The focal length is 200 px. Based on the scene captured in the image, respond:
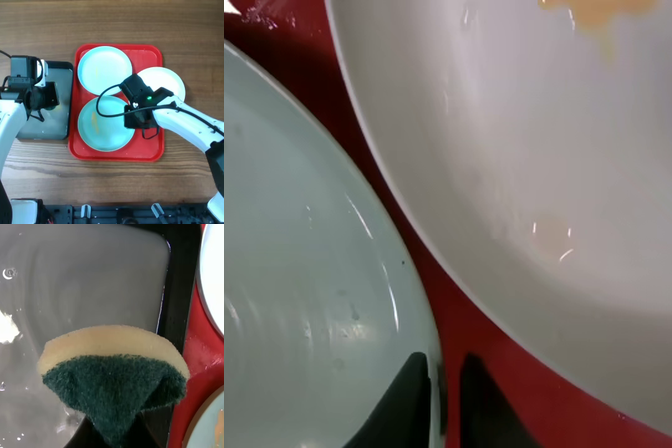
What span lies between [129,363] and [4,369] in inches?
5.57

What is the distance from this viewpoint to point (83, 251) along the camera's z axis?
0.17 metres

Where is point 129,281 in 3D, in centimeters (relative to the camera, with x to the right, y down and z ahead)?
(1.5, -4.8, 17.9)

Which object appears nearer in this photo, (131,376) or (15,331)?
(131,376)

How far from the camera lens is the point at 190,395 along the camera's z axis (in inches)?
7.55

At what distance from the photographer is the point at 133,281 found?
17.9 cm

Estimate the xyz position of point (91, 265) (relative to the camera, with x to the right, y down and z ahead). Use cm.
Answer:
(-1.7, -6.1, 17.4)

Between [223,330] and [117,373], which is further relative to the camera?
[223,330]

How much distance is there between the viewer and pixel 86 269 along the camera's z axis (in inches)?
6.82

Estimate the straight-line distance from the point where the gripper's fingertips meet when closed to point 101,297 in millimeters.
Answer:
106

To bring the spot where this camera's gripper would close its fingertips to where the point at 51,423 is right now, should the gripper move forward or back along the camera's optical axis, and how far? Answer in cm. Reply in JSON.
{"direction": "forward", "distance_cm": 7.8}

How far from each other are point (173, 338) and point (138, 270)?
6.8 centimetres

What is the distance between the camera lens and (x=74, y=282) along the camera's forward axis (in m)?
0.17

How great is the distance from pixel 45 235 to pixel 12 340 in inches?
3.55

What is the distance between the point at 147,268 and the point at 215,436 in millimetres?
175

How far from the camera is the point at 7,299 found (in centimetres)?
16.5

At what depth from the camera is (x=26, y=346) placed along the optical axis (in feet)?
0.55

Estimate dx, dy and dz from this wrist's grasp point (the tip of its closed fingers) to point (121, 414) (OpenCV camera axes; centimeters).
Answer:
(0.2, -0.9, -3.0)

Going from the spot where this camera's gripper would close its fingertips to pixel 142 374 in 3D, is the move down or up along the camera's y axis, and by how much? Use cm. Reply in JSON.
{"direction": "up", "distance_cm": 2.2}

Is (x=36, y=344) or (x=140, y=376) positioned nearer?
(x=140, y=376)

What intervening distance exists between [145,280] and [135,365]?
0.13 meters

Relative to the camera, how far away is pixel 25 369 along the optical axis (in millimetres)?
168

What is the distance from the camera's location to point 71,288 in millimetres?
172

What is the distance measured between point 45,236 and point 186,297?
125 mm

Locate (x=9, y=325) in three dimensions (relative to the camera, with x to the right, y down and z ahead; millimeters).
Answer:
(-84, -8, 166)
